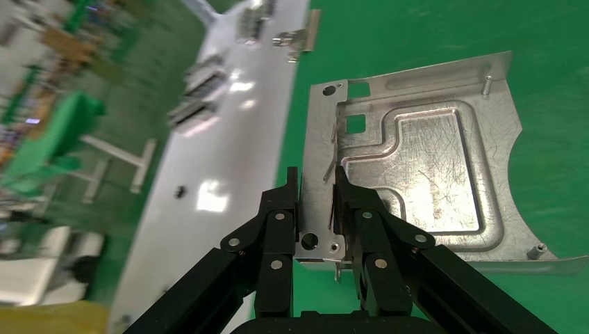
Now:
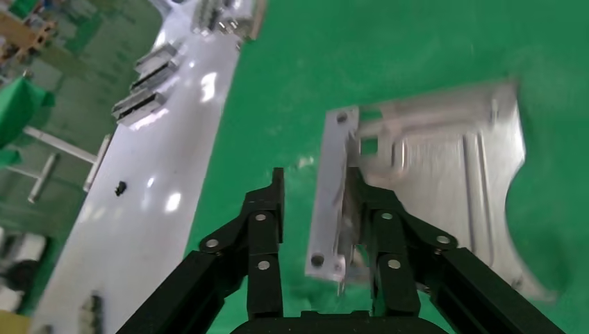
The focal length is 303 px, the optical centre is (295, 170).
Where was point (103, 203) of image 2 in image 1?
[163, 206]
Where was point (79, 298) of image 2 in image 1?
[152, 291]
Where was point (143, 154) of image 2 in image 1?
[199, 160]
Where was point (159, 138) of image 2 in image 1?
[213, 145]
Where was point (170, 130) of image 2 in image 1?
[223, 137]
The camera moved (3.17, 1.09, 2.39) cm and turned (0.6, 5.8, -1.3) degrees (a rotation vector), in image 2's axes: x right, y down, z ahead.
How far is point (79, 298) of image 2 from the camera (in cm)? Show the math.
Same point in image 1: (152, 291)
Lens distortion: small
Without the rotation = (152, 291) rotated by (-0.6, -5.8, 1.3) degrees = (109, 298)
Shift in x = 109 - 79 = 30 px
Pixels from centre = 109 - 295 = -186 px
Depth = (focal length * move right - pixels from centre * move ahead) / shift = (303 * 3.17 - (-186) * 2.39) / 30 = (960.51 - (-444.54)) / 30 = 1405.05 / 30 = 46.8 cm
